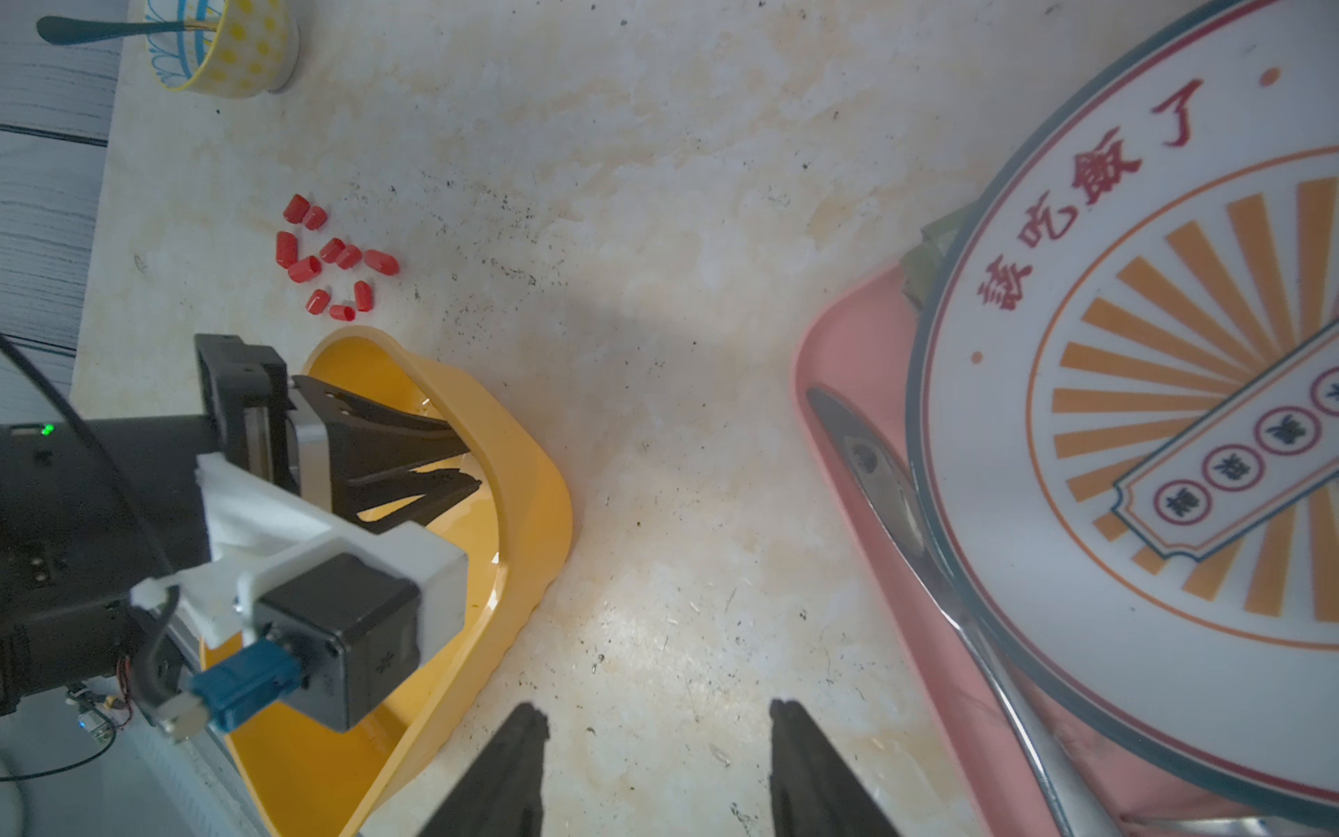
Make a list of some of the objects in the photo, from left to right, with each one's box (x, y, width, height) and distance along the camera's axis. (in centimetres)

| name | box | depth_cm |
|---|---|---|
| yellow checkered cup | [145, 0, 154, 98] | 31.8 |
| small red plastic piece | [275, 231, 23, 38] | 34.9 |
| pink tray | [792, 267, 456, 570] | 18.9 |
| silver knife | [806, 386, 317, 451] | 18.4 |

